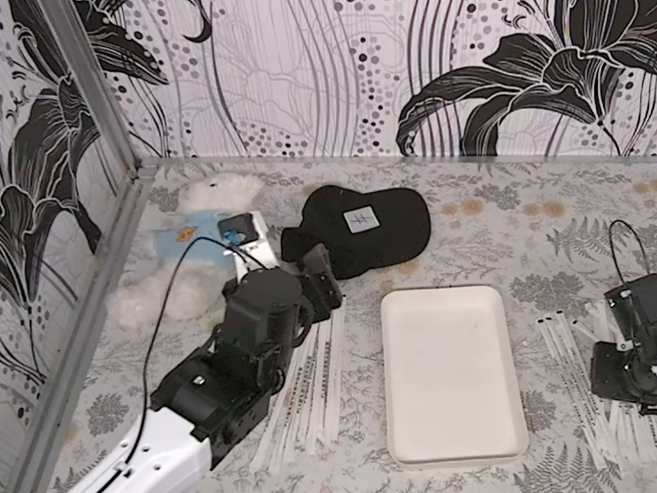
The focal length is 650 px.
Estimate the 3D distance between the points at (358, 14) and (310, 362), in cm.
55.5
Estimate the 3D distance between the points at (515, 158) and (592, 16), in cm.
31.1
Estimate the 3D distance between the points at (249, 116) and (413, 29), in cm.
35.4
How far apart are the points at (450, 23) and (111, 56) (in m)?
0.571
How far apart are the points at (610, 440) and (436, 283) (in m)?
0.354
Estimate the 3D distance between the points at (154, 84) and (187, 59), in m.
0.085
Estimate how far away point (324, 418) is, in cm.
91.6
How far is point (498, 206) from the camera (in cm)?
117.3
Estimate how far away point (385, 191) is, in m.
1.205
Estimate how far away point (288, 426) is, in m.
0.909
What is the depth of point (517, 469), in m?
0.869
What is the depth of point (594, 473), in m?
0.866
